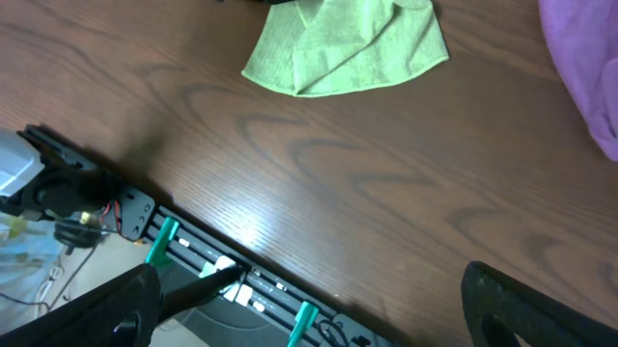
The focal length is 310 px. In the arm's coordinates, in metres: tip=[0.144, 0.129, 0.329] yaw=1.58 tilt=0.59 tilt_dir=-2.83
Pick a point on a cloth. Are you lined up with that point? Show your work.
Cloth: pixel (340, 46)
Going straight down, the gripper lands at: (357, 230)
Gap right in the picture ≈ -0.019 m
Gap up in the picture ≈ 0.259 m
Picture right, in the arm's axes = (cos(yaw), sin(yaw)) = (cos(1.58), sin(1.58)) = (-0.009, 1.000)
Picture up, in the arm's axes = (-sin(yaw), cos(yaw)) = (-1.000, -0.009)
Move = gap right × picture right + gap up × picture up = -0.019 × (-0.009, 1.000) + 0.259 × (-1.000, -0.009) = (-0.259, -0.021) m
Target = tip + move = (0.144, 0.129) + (-0.259, -0.021) = (-0.115, 0.108) m
Distance to move = √((-0.259)² + (-0.021)²) = 0.260 m
Lined up (within 0.02 m)? 0.260 ≥ 0.02, so no
